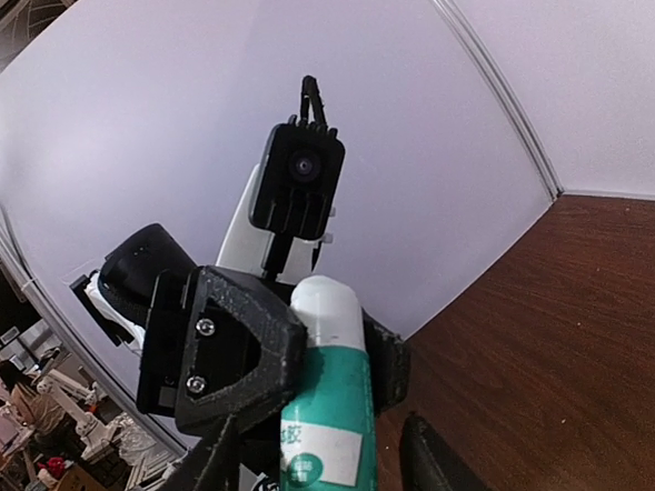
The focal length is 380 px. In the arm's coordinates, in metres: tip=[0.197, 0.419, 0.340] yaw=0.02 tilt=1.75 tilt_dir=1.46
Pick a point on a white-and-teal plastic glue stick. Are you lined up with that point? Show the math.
White-and-teal plastic glue stick: at (326, 393)
Going straight down, the gripper lands at: (320, 437)
Error right in the image ~ 0.010 m
Error up in the image ~ 0.000 m
Image right, in the arm's axes = (cos(yaw), sin(yaw)) = (cos(0.02), sin(0.02)) = (1.000, 0.020)
Image up, in the arm's axes = (-sin(yaw), cos(yaw)) = (-0.020, 1.000)
Move = error right * image right + error up * image up = 0.010 * (1.000, 0.020) + 0.000 * (-0.020, 1.000) = (0.010, 0.000) m
Goal = tip + move = (0.197, 0.419) + (0.010, 0.000) = (0.207, 0.419) m
Length of the move = sqrt(0.010**2 + 0.000**2) = 0.010 m
Lined up (within 0.02 m)? 0.010 < 0.02, so yes
